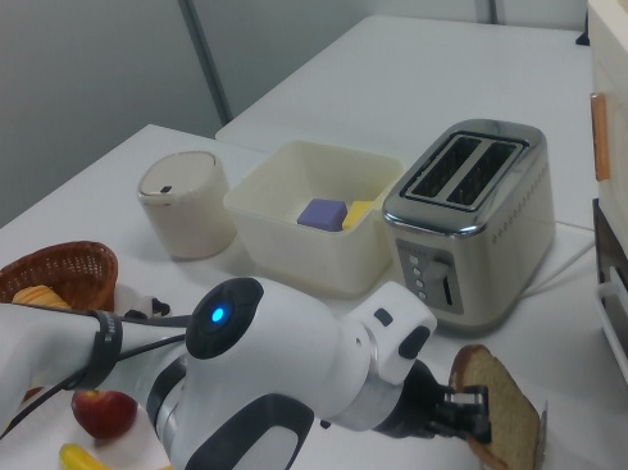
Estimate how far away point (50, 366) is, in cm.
59.7
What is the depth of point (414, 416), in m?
0.689
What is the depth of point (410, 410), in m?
0.685
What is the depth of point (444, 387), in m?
0.722
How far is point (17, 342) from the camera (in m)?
0.505
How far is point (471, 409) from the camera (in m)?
0.727
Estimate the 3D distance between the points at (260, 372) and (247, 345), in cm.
2.7
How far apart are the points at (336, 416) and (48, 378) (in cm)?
23.1
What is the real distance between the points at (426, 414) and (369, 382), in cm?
9.0
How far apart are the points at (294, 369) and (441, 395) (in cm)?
18.4
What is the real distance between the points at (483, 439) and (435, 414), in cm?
9.6
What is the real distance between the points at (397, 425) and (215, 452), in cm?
17.8
